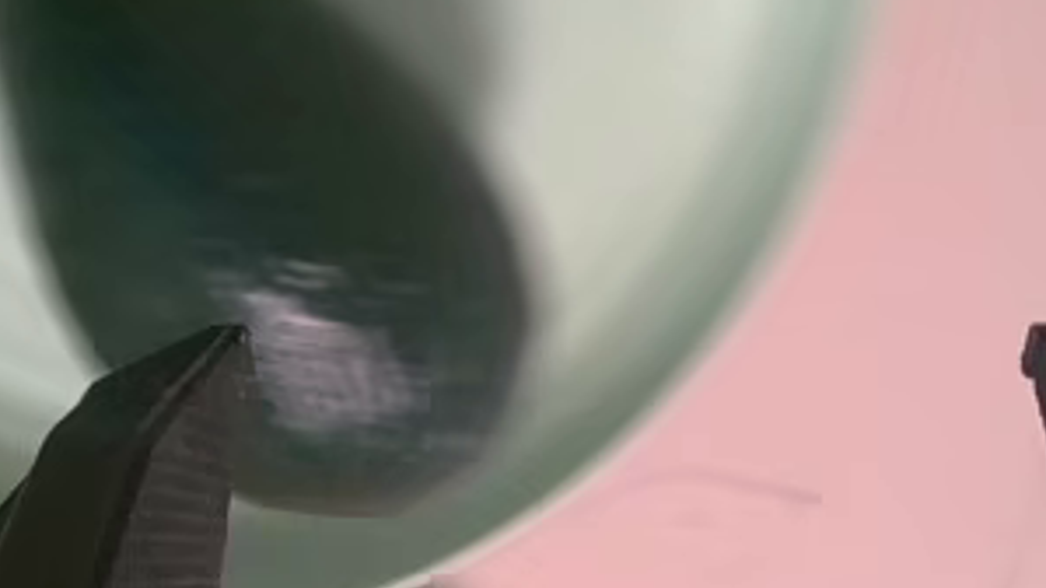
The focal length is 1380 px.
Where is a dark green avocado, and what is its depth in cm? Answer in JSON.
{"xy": [236, 162], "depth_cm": 18.3}
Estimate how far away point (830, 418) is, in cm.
28.8
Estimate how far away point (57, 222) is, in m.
0.18
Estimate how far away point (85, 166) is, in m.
0.18
